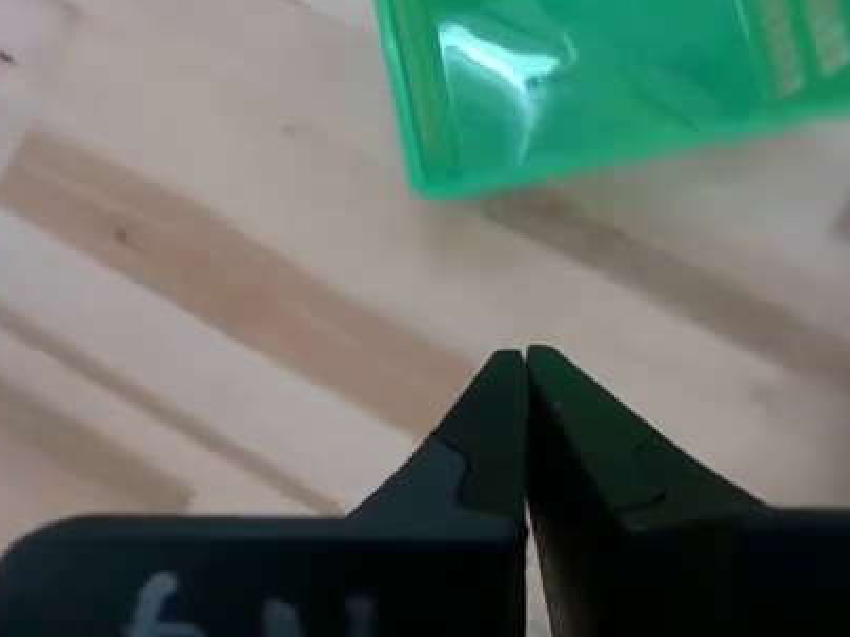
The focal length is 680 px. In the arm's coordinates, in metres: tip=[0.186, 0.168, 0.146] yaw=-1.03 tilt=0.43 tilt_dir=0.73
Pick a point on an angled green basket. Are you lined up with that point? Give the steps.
Angled green basket: at (617, 17)
Spot straight below the gripper: (515, 333)
Gap right in the picture ≈ 0.041 m
Gap up in the picture ≈ 0.124 m
Picture right, in the arm's axes = (cos(yaw), sin(yaw)) = (cos(-1.03), sin(-1.03)) = (0.515, -0.857)
Picture up, in the arm's axes = (-sin(yaw), cos(yaw)) = (0.857, 0.515)
Move = gap right * picture right + gap up * picture up = 0.041 * (0.515, -0.857) + 0.124 * (0.857, 0.515) = (0.127, 0.029) m
New position = tip + move = (0.186, 0.168) + (0.127, 0.029) = (0.313, 0.197) m
Distance to move = sqrt(0.127^2 + 0.029^2) = 0.130 m
Lined up (within 0.02 m)? 0.130 >= 0.02, so no
